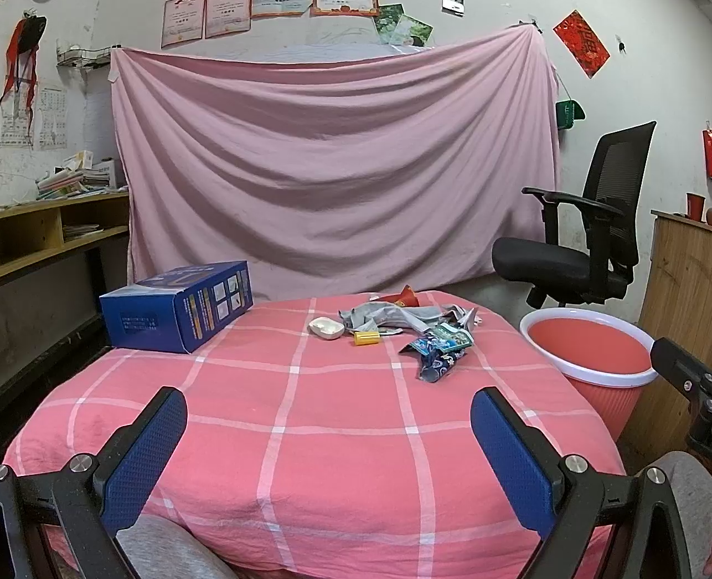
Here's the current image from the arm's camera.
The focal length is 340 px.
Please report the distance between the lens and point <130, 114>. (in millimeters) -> About 986 mm from the camera.
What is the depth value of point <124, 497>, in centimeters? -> It's about 5.6 cm away.
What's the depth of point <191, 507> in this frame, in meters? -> Approximately 0.182 m.
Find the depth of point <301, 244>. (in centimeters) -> It's roughly 124.2 cm from the lens.
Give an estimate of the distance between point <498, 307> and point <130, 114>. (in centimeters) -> 179.0 cm
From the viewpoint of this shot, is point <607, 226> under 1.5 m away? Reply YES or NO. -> YES
